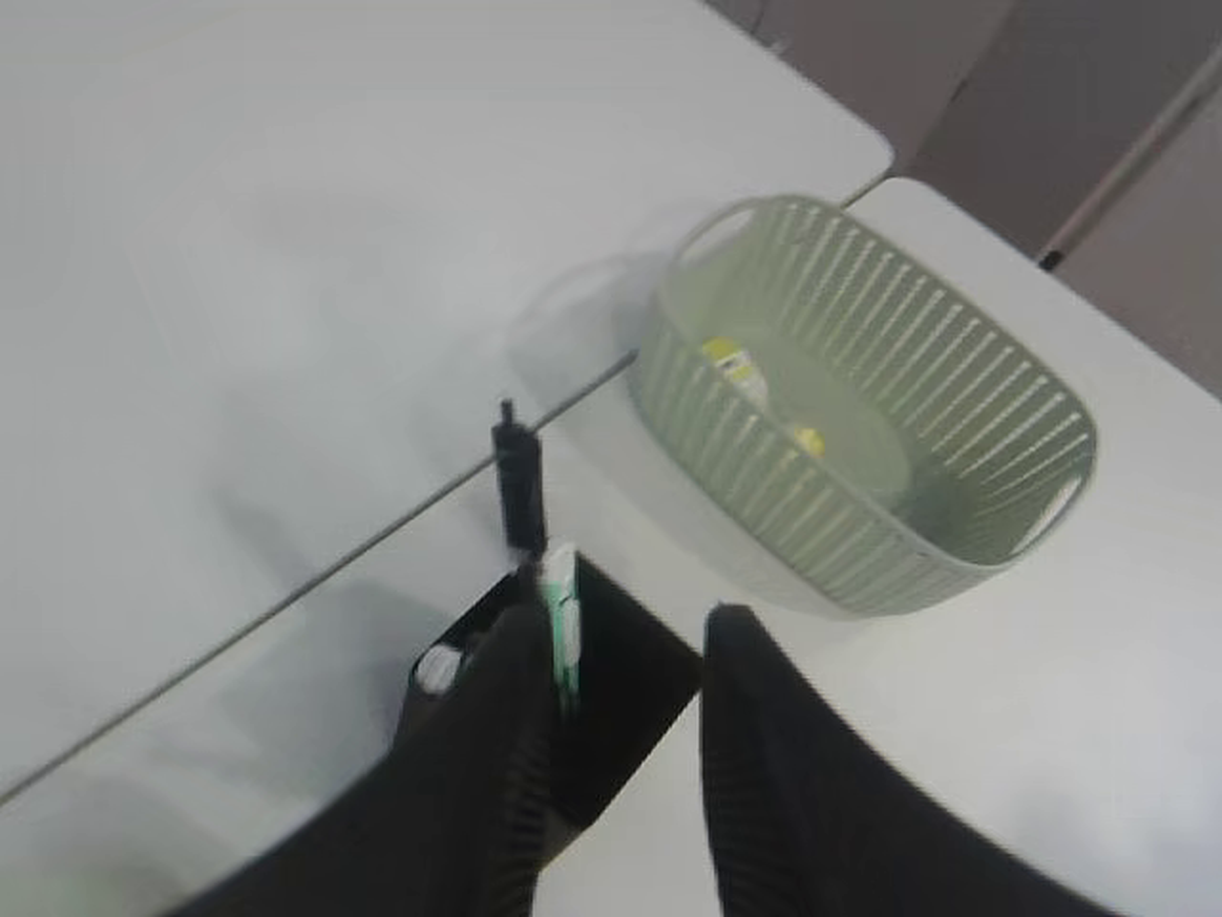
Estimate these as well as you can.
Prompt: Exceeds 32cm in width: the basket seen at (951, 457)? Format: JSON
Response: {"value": false}

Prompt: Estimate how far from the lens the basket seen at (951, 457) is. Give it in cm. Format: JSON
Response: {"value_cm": 53.4}

